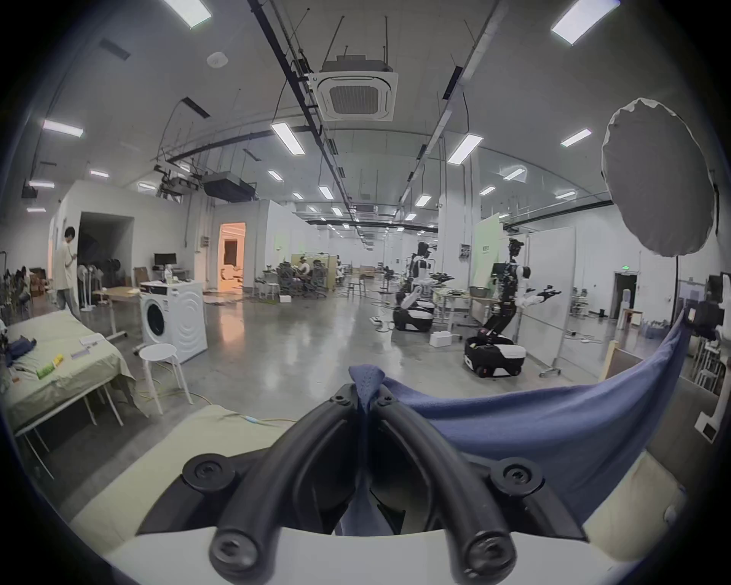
Question: Of the spot at [297, 338] and the spot at [219, 189], which one is farther from the camera?
Answer: The spot at [219, 189].

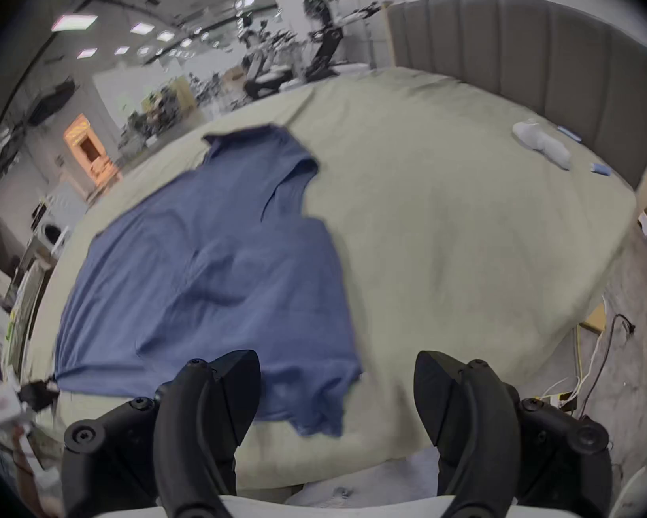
Question: Of the spot at [485, 311] and the spot at [483, 173], which one is farther from the camera?
Answer: The spot at [483, 173].

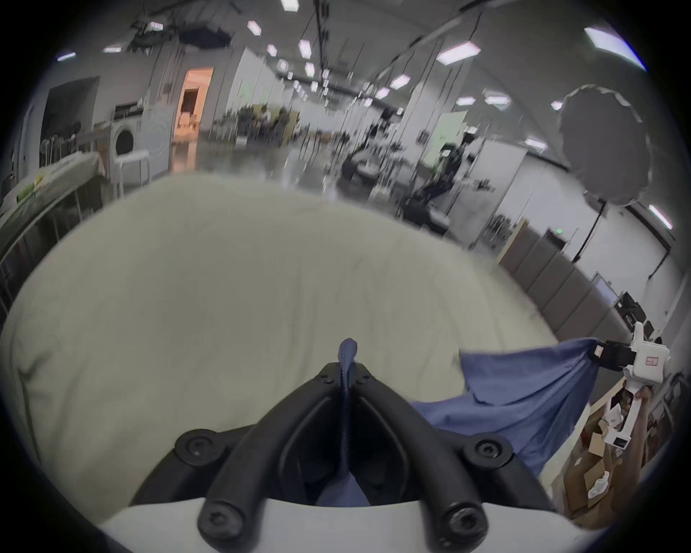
Question: Of the spot at [411, 143] and the spot at [440, 162], which one is farther from the camera?
Answer: The spot at [411, 143].

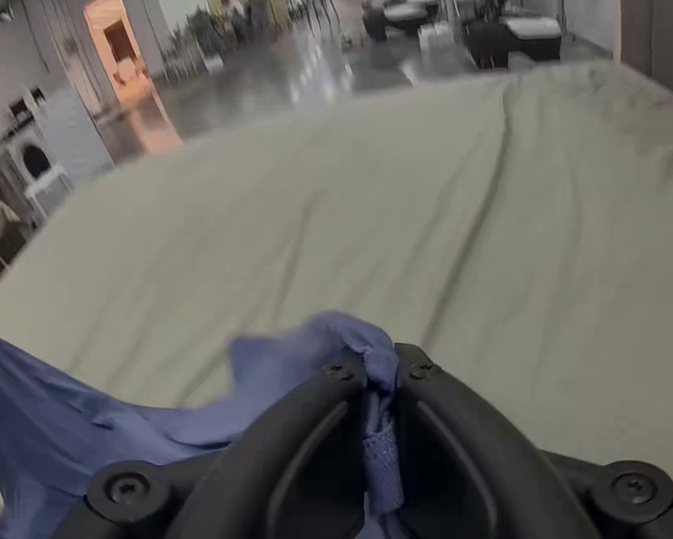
Question: Of the spot at [173, 288] and the spot at [214, 395], which one is farther from the camera?
Answer: The spot at [173, 288].

